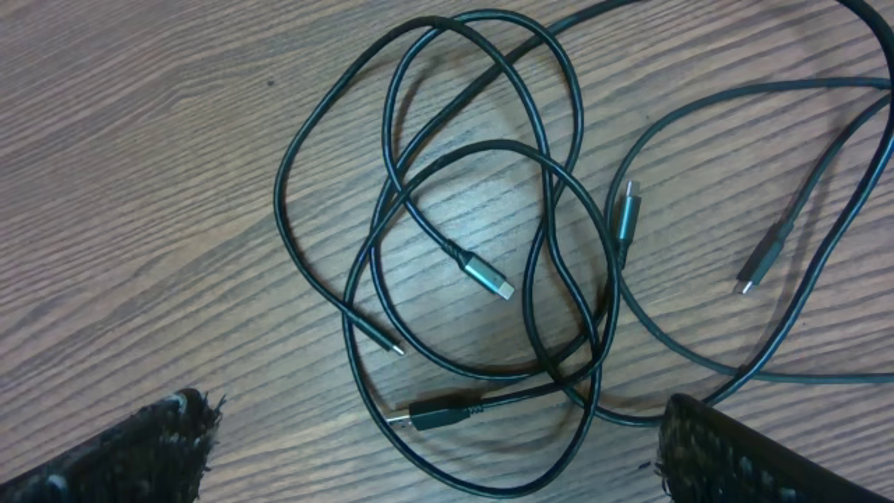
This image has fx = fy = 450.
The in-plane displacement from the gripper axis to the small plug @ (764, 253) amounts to 154 millimetres to the right and 21 millimetres down.
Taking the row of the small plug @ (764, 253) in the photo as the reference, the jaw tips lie below it.
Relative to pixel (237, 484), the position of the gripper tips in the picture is higher.
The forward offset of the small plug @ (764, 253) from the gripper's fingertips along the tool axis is 126 millimetres.
